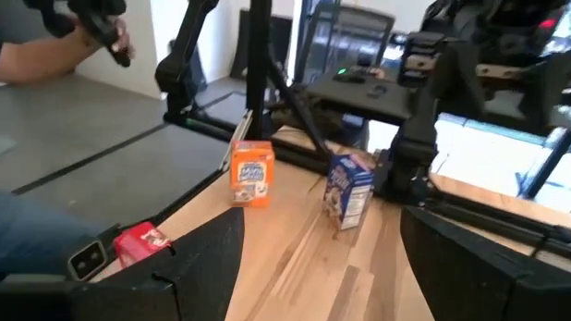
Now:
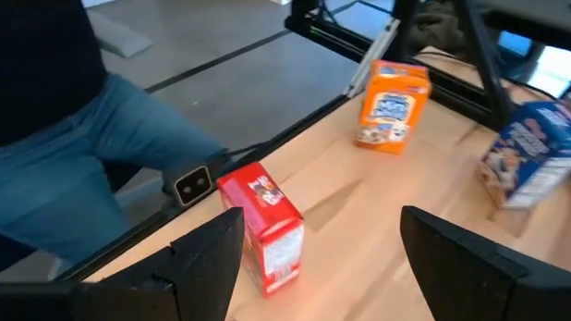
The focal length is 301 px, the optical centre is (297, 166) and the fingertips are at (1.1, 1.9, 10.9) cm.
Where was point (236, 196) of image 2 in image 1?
[132, 247]
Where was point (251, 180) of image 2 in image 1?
[143, 233]
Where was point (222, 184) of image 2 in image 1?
[119, 242]
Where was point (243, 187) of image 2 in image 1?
[137, 239]
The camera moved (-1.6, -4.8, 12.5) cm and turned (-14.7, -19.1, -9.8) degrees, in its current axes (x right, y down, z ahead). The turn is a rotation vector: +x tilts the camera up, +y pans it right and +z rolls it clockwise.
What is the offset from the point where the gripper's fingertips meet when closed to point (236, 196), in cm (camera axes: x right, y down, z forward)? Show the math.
Same point in image 1: (132, 247)
Lens distortion: small
Corrected for the turn = (132, 247) rotated by (14.7, 19.1, 9.8) degrees = (245, 146)
Disparity in y = 146 - 196 = -50 px
Pixels from centre = 146 - 166 = -20 px
Depth = (focal length * move down - pixels from centre * move ahead) / disparity = (301 * (-4.8) - (-20) * 12.5) / (-50) = (-1444.8 - (-250)) / (-50) = -1194.8 / (-50) = 23.9 cm
Right of the camera = (x - centre x) * depth / focal length = (236 - 297) * 23.9 / 301 = -4.8 cm
Down from the camera = (y - centre y) * depth / focal length = (196 - 166) * 23.9 / 301 = 2.4 cm
Offset = (right, down, depth) - fingertips = (-4.8, 2.4, 23.9) - (1.1, 1.9, 10.9) = (-5.9, 0.5, 13.0) cm
Between the fingers? no
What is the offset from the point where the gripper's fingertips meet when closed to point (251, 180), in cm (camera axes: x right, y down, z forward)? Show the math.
Same point in image 1: (143, 233)
Lens distortion: small
Corrected for the turn = (143, 233) rotated by (14.7, 19.1, 9.8) degrees = (254, 136)
Disparity in y = 136 - 180 = -44 px
Pixels from centre = 136 - 166 = -30 px
Depth = (focal length * move down - pixels from centre * move ahead) / disparity = (301 * (-4.8) - (-30) * 12.5) / (-44) = (-1444.8 - (-375)) / (-44) = -1069.8 / (-44) = 24.3 cm
Right of the camera = (x - centre x) * depth / focal length = (251 - 297) * 24.3 / 301 = -3.7 cm
Down from the camera = (y - centre y) * depth / focal length = (180 - 166) * 24.3 / 301 = 1.1 cm
Offset = (right, down, depth) - fingertips = (-3.7, 1.1, 24.3) - (1.1, 1.9, 10.9) = (-4.8, -0.8, 13.4) cm
Between the fingers? no
